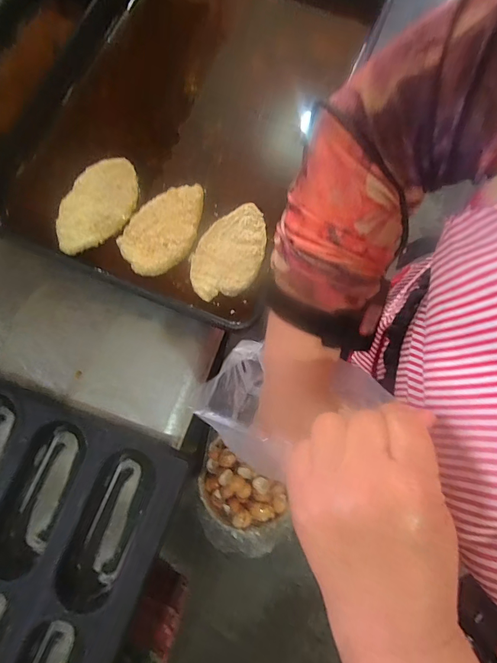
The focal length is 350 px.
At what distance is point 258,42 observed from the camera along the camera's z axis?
68.4 centimetres

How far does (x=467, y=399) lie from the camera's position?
0.226 metres

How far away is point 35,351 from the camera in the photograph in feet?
1.655

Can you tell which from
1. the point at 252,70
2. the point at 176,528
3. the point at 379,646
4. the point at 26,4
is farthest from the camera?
the point at 176,528

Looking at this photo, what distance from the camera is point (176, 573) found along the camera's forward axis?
1.100 m

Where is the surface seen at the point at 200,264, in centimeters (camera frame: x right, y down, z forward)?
(-6.3, -8.8, 46.7)

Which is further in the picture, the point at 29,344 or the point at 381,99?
the point at 29,344

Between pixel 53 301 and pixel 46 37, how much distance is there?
45.5 cm

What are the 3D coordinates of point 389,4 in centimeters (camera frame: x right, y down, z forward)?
(21.6, -50.2, 54.5)

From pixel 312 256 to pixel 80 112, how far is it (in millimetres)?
481

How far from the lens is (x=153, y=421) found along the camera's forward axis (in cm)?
49.7

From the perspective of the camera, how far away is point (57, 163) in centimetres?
51.2

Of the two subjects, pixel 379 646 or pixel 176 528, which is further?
pixel 176 528

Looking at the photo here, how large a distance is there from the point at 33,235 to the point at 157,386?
0.871 ft

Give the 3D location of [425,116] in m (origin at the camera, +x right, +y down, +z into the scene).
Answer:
(0.095, -0.116, 0.191)

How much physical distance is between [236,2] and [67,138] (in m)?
0.411

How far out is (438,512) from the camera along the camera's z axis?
0.161 metres

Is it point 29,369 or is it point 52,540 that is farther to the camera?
point 29,369

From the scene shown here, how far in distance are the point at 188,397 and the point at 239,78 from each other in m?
0.673

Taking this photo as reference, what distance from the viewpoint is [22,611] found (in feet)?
1.324

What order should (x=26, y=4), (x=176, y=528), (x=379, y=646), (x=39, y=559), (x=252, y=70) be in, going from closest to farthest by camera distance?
1. (x=379, y=646)
2. (x=39, y=559)
3. (x=26, y=4)
4. (x=252, y=70)
5. (x=176, y=528)

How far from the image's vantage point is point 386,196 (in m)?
0.227

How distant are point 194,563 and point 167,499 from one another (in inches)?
35.34
